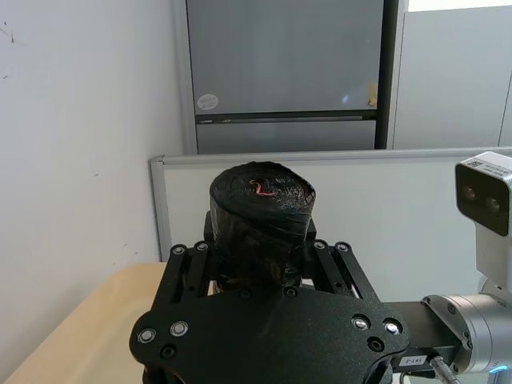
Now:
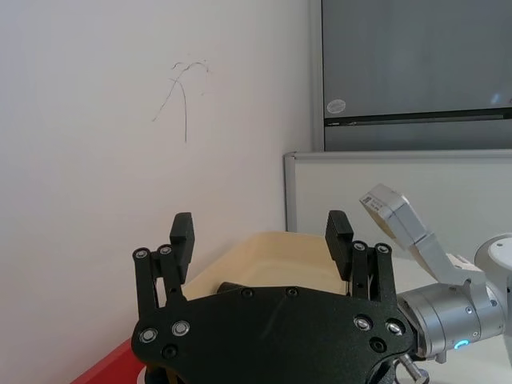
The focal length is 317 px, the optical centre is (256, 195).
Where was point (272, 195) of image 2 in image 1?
[138, 211]
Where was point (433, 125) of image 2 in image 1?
[304, 124]
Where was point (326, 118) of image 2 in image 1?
[197, 115]
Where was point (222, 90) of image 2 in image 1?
[48, 75]
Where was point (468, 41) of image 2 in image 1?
[330, 43]
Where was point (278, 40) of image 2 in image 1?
[131, 16]
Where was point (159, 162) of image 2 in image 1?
out of view
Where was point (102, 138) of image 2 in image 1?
out of view
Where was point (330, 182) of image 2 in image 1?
[208, 190]
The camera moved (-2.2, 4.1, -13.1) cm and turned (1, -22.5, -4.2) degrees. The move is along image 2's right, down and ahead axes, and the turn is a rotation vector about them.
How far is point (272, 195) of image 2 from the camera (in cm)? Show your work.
In image 1: (138, 211)
Lens distortion: small
Corrected for the turn = (138, 211) rotated by (-1, 22.5, 4.2) degrees = (266, 212)
Disparity in y = 212 − 195 = 17 px
Pixels from centre = 212 − 195 = 17 px
Depth = (focal length × move down − pixels from centre × move ahead) / disparity = (317 × 4.1 − 17 × (-13.1)) / 17 = (1299.7 − (-222.7)) / 17 = 1522.4 / 17 = 89.6 cm
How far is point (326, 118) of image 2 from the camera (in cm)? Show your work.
In image 1: (197, 115)
Lens distortion: small
Corrected for the turn = (197, 115) rotated by (-1, 22.5, 4.2) degrees = (329, 121)
Disparity in x = 329 − 326 = 3 px, too small to triangulate
Depth ≈ 117.2 cm
